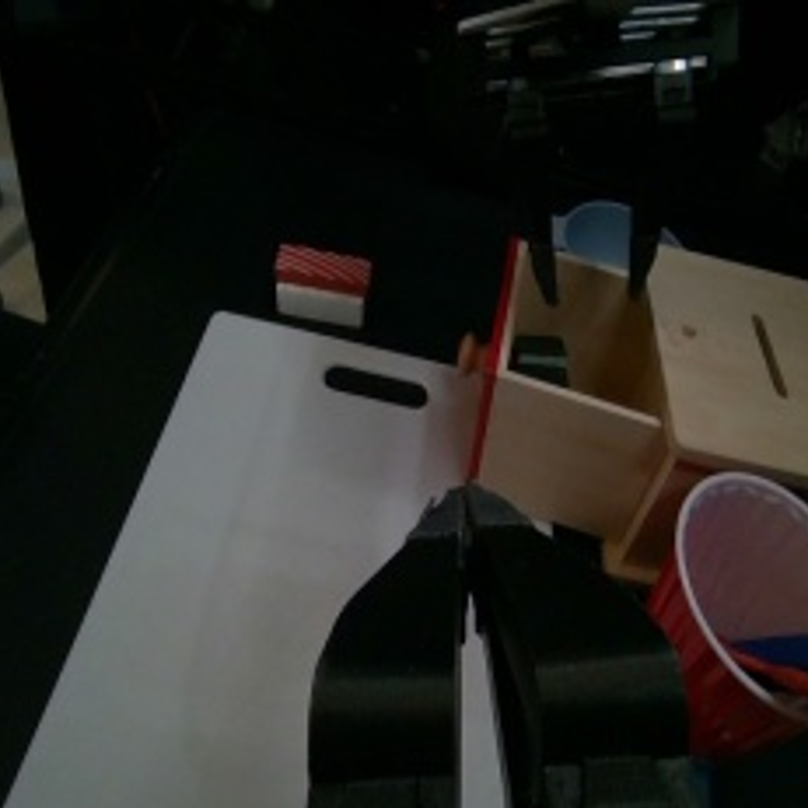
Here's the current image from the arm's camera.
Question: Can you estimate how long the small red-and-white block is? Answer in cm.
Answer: 6.5

